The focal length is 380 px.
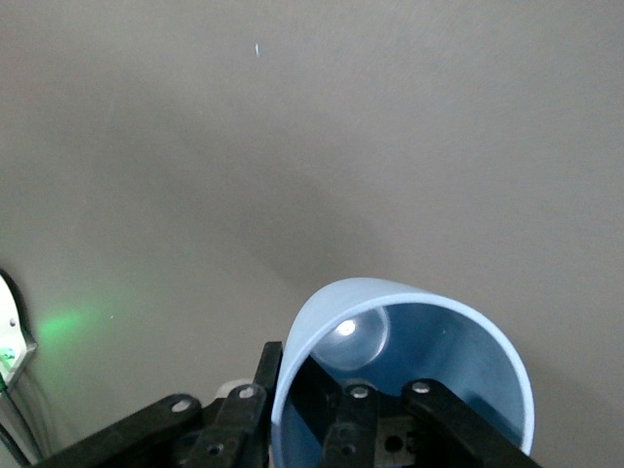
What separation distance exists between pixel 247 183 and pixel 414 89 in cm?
15.5

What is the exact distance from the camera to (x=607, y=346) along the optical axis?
22.7cm

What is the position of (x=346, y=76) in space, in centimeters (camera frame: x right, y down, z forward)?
(2.3, -11.7, 27.2)

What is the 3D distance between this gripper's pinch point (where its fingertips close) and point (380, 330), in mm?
73

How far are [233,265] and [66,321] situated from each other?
30.2cm

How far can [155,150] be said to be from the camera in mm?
370

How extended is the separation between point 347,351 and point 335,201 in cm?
11.8

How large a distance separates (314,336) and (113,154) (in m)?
0.373

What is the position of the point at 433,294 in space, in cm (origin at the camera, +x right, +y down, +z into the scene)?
(3.8, 1.8, 12.1)

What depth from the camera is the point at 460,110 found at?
0.794 ft

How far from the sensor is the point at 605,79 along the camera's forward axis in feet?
0.678

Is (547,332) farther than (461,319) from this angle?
Yes

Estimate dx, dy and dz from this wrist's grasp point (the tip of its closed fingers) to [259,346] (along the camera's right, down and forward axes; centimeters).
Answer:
(-4.1, 3.8, 18.4)

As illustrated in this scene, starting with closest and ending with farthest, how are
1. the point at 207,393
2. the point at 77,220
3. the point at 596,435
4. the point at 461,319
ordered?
the point at 461,319, the point at 596,435, the point at 207,393, the point at 77,220

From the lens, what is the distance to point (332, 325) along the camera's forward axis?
0.116 m

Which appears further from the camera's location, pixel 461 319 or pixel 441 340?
pixel 441 340

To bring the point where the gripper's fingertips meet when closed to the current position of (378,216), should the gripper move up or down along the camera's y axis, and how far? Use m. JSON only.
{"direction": "up", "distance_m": 0.078}

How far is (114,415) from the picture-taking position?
477 mm

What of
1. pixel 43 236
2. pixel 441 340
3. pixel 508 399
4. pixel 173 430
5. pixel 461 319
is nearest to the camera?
pixel 173 430

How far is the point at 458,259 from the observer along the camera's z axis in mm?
258

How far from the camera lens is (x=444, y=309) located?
6.41 inches

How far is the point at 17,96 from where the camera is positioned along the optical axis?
0.459m

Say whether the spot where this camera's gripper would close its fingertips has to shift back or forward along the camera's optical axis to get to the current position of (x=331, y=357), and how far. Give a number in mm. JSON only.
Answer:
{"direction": "forward", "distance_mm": 60}

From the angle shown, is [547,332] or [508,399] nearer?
[508,399]

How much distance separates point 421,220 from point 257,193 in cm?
13.9

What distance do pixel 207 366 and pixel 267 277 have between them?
12.9 centimetres

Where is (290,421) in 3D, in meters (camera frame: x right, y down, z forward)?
(-0.008, 0.062, 0.127)
